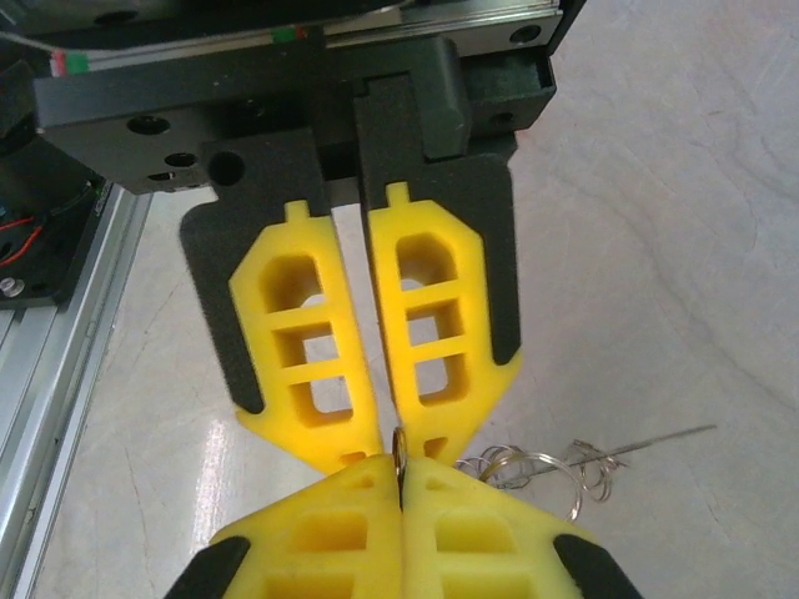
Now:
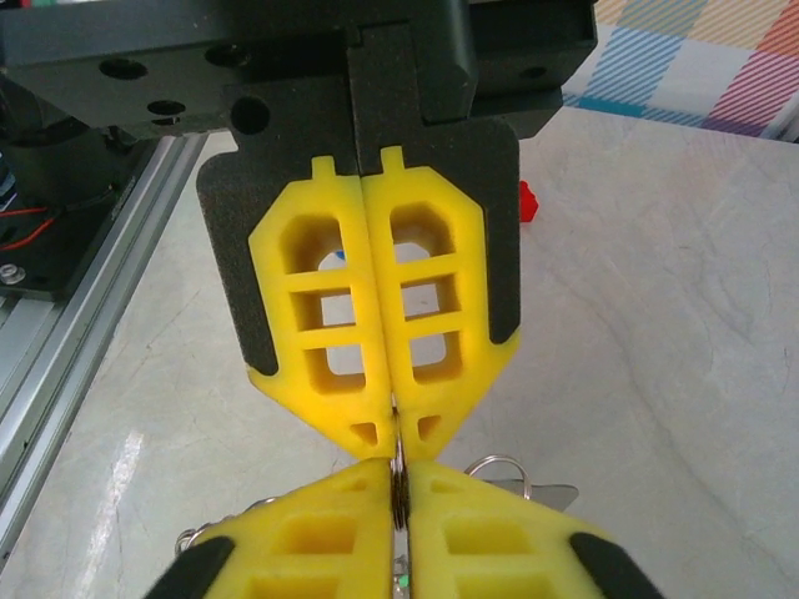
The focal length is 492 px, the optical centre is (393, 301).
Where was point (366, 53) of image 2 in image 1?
moved
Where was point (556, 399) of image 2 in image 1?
[571, 311]
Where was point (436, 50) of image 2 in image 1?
moved
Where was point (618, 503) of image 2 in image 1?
[651, 410]
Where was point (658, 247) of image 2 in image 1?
[681, 120]
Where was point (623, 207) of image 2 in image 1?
[636, 83]
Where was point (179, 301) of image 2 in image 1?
[169, 282]
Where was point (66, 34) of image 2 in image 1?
moved
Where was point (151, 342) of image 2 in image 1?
[148, 327]
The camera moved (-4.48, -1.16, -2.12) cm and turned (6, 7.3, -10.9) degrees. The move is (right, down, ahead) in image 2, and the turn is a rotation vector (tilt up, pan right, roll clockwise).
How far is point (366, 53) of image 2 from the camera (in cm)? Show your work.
In image 1: it moved, so can't triangulate
Estimated depth ≈ 7.5 cm
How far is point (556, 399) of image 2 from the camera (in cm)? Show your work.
In image 1: (571, 311)
Lens distortion: small
With the camera's turn undone = (571, 311) rotated by (-6, -7.3, 10.9) degrees = (495, 388)
Shift in x = 495 - 556 = -61 px
Pixels from centre = 495 - 393 = 102 px
Depth = (focal length · move right - pixels from centre · move ahead) / shift = (492 · (-4.48) - 102 · (-2.12)) / (-61) = (-2204.16 - (-216.24)) / (-61) = -1987.92 / (-61) = 32.6 cm
